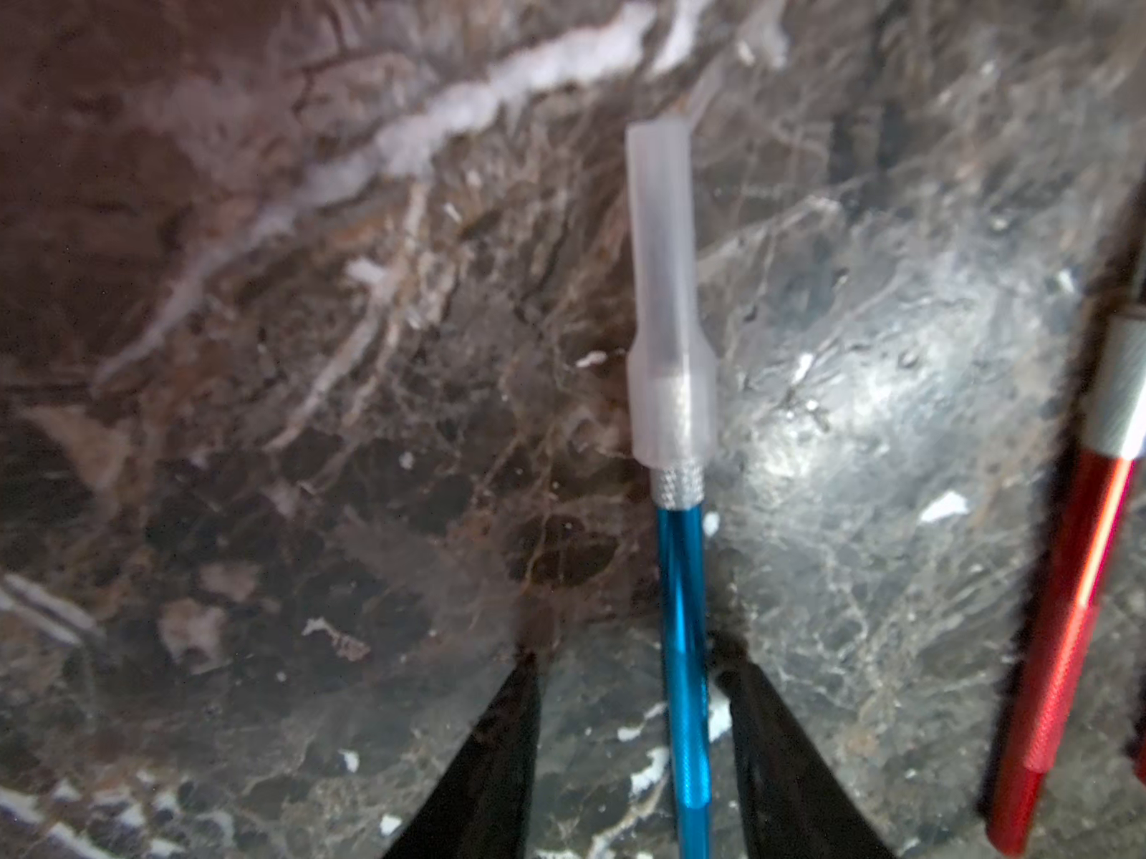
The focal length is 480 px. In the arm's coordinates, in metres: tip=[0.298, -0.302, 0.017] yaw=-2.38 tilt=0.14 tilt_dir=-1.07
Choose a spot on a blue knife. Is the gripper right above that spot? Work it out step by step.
Blue knife: pixel (682, 632)
Spot straight below the gripper: (633, 678)
Error right in the picture ≈ 0.008 m
Error up in the picture ≈ 0.016 m
Picture right, in the arm's axes = (cos(yaw), sin(yaw)) = (cos(-2.38), sin(-2.38)) = (-0.724, -0.690)
Picture up, in the arm's axes = (-sin(yaw), cos(yaw)) = (0.690, -0.724)
Move = error right × picture right + error up × picture up = 0.008 × (-0.724, -0.690) + 0.016 × (0.690, -0.724) = (0.005, -0.017) m
Goal = tip + move = (0.298, -0.302) + (0.005, -0.017) = (0.303, -0.319) m
Length of the move = √(0.005² + (-0.017)²) = 0.018 m
Lined up (within 0.02 m)? 0.018 < 0.02, so yes
